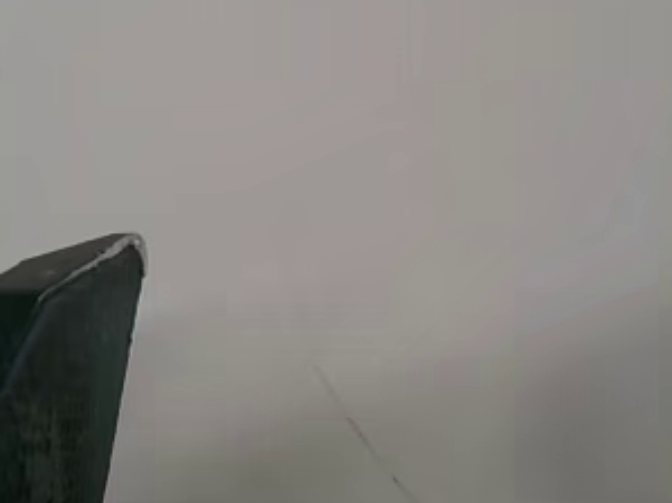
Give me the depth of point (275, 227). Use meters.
Around 0.152 m.

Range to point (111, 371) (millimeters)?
Around 93 mm.

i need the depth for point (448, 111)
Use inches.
Around 6.6 in.

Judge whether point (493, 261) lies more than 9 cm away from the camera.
Yep.

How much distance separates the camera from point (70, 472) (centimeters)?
Around 8.0 cm.

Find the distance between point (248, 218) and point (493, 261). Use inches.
Around 1.6 in.

